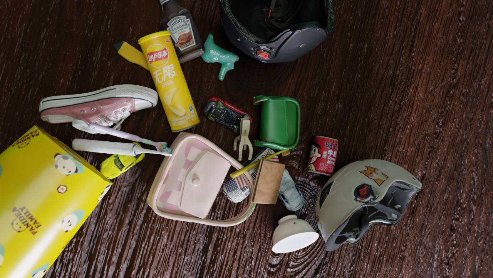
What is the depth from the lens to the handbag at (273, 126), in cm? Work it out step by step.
Edges: (276, 95), (276, 149)
Real span across the view ≈ 13.0 cm
Span in the image = 149 - 95 = 54 px
Focal length ≈ 350 px
Distance = focal length * real span / span in the image = 350 * 13.0 / 54 = 84.3 cm
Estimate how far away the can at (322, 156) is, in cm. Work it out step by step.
Edges: (326, 137), (319, 173)
Real span across the view ≈ 9.5 cm
Span in the image = sqrt((326 - 319)^2 + (173 - 137)^2) = 37 px
Distance = focal length * real span / span in the image = 350 * 9.5 / 37 = 89.9 cm
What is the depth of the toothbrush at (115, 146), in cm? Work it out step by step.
Edges: (71, 144), (171, 153)
Real span across the view ≈ 21.4 cm
Span in the image = sqrt((171 - 71)^2 + (153 - 144)^2) = 100 px
Distance = focal length * real span / span in the image = 350 * 21.4 / 100 = 74.9 cm
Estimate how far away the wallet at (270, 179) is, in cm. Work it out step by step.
Edges: (272, 162), (263, 204)
Real span across the view ≈ 10.1 cm
Span in the image = sqrt((272 - 263)^2 + (204 - 162)^2) = 43 px
Distance = focal length * real span / span in the image = 350 * 10.1 / 43 = 82.2 cm
